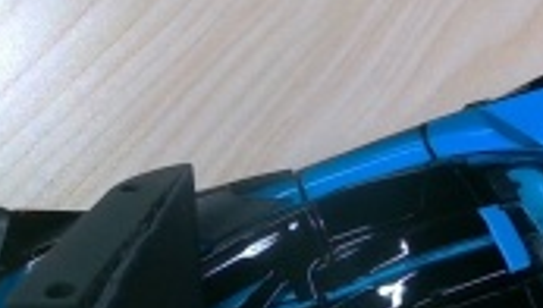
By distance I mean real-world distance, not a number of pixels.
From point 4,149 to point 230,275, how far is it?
9.3cm

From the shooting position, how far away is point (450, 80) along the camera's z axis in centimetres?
16.3

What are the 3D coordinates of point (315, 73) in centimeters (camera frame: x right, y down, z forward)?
(1.1, -2.0, 16.9)

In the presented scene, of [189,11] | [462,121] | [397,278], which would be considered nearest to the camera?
[397,278]

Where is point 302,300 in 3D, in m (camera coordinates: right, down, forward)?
(0.004, 0.019, 0.090)

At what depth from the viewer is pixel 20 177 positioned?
0.161 m

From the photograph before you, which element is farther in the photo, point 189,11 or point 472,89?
point 189,11

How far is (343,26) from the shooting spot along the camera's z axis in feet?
0.582

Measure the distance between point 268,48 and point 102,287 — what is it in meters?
0.115

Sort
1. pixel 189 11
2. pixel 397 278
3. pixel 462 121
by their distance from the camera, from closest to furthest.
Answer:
pixel 397 278
pixel 462 121
pixel 189 11

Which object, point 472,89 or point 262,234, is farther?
point 472,89

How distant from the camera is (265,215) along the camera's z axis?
0.101 meters

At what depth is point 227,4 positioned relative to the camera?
187mm

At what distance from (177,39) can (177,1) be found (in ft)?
0.047

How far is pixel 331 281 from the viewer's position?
0.300ft

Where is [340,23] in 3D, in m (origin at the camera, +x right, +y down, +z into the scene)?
(0.019, -0.034, 0.178)

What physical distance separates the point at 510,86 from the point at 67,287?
0.123 m

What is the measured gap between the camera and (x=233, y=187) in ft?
0.356

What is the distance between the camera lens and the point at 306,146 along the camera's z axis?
15.6 cm

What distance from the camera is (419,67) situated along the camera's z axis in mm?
166

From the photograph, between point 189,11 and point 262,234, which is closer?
point 262,234

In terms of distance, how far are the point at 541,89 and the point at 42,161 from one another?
11.1 cm

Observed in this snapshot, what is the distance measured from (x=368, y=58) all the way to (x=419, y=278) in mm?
90
